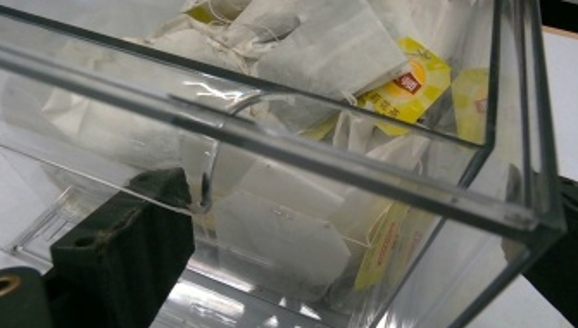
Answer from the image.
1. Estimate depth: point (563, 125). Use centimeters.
22.8cm.
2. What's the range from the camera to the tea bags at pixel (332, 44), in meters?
0.134m.
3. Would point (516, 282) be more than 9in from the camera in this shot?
No.
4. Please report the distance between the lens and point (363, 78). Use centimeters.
12.8cm.
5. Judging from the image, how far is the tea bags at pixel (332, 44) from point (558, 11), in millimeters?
2002mm.
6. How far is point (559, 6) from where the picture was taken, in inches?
62.5in.
